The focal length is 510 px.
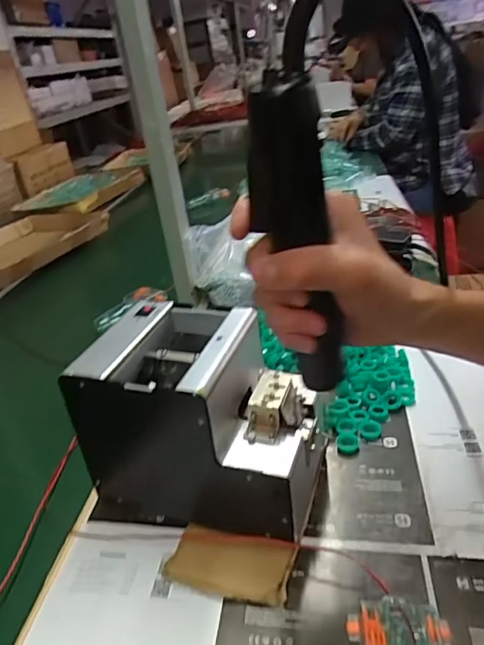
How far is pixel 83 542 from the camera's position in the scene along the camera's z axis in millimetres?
430

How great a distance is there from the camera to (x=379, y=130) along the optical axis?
1664 millimetres

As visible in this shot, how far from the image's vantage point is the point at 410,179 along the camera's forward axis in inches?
67.16

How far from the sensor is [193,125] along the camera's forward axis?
224.5 cm

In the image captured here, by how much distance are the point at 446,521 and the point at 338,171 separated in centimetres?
111.7

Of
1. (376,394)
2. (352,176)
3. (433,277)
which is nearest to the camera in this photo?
(376,394)

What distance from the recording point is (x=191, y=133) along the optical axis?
2124mm

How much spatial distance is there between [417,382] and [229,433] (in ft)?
0.847

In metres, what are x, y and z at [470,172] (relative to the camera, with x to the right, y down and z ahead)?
(0.833, -0.547, 1.848)

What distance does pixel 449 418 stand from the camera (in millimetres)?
520

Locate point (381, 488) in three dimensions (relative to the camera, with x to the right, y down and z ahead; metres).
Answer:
(0.123, 0.147, 0.456)

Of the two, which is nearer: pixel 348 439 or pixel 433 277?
pixel 348 439

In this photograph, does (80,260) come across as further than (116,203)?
No

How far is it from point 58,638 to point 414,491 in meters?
0.304

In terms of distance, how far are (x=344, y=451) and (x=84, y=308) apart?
0.724 m

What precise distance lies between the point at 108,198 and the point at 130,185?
0.090 metres

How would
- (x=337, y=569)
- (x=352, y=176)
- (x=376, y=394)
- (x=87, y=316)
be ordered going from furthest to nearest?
1. (x=352, y=176)
2. (x=87, y=316)
3. (x=376, y=394)
4. (x=337, y=569)

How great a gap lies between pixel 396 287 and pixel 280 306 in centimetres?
7.2

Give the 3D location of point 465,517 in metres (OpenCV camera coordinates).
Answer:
(0.182, 0.159, 0.421)

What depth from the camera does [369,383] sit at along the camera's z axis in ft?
1.851

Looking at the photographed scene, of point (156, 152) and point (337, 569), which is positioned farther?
point (156, 152)

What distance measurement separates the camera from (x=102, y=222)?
3.889 ft

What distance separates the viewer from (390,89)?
5.340 ft
